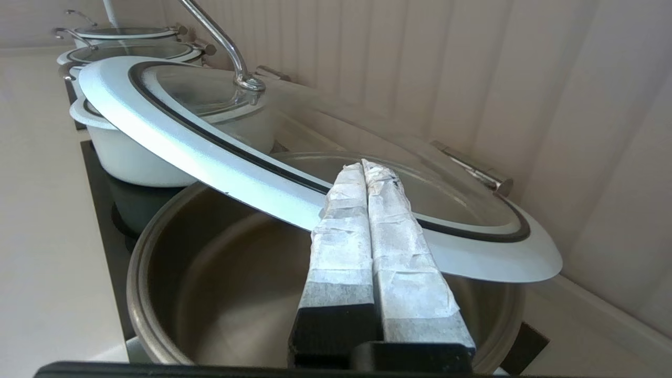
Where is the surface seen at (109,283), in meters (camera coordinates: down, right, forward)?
(0.103, -0.251, 0.365)

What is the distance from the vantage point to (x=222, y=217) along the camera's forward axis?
37.0 centimetres

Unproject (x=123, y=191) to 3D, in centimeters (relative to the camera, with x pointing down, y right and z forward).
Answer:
(0.1, -33.3, 51.4)

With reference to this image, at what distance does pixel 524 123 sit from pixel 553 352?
23.1 centimetres

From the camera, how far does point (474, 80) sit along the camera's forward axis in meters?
0.38

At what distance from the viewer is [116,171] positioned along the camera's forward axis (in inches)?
20.55

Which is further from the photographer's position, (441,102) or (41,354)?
(441,102)

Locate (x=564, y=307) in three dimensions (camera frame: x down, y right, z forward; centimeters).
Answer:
(12.8, 24.9, 35.7)

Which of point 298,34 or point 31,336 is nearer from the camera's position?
point 31,336

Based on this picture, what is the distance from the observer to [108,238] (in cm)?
41.9

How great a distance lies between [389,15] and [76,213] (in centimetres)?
51.9

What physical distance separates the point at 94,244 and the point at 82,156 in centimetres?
28.2

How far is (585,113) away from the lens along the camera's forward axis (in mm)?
308

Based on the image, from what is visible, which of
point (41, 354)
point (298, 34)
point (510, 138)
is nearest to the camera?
point (41, 354)

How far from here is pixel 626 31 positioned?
268mm

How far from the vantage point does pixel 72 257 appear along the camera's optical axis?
39.4 cm

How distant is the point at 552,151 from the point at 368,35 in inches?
11.80

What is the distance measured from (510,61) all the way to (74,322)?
1.697 feet

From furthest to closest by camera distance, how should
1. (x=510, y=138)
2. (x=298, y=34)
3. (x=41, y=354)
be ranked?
(x=298, y=34) → (x=510, y=138) → (x=41, y=354)

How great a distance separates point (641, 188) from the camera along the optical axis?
11.42 inches

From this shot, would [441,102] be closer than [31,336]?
No

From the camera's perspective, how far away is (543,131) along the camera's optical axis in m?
0.34

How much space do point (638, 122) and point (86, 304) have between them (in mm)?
552
